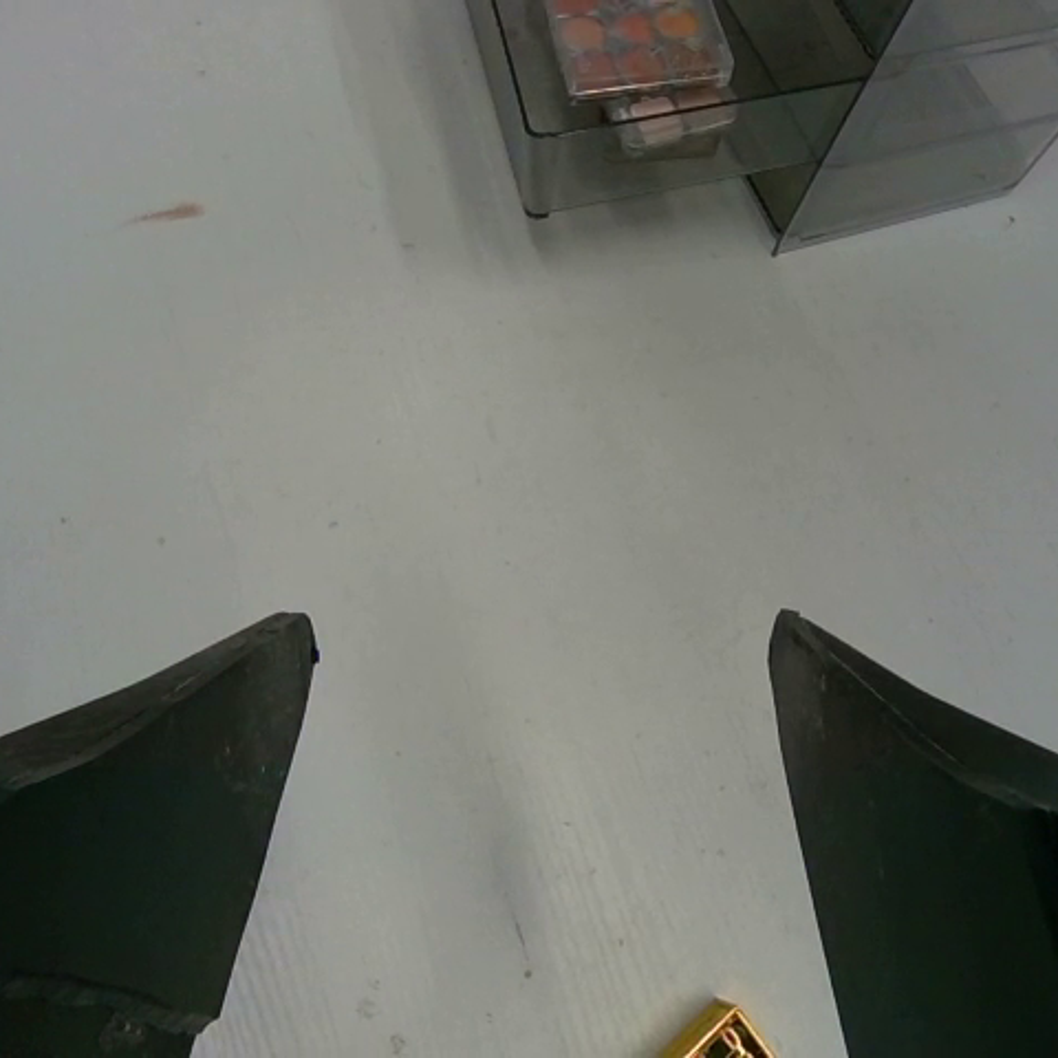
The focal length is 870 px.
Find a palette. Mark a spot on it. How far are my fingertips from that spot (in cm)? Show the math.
Where the fingertips would meet: pixel (539, 638), depth ~ 14.9 cm
Palette: pixel (616, 45), depth ~ 36.3 cm
Forward = object depth - fingertip depth = 36.3 - 14.9 = 21.4 cm
Right of the fingertips ~ 2.3 cm
Down from the fingertips ~ -22.7 cm
Total distance = sqrt(forward**2 + right**2 + down**2) = sqrt(21.4**2 + 2.3**2 + (-22.7)**2) = 31.3 cm
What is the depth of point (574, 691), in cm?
34.1
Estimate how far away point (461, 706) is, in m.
0.332
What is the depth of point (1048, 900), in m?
0.064
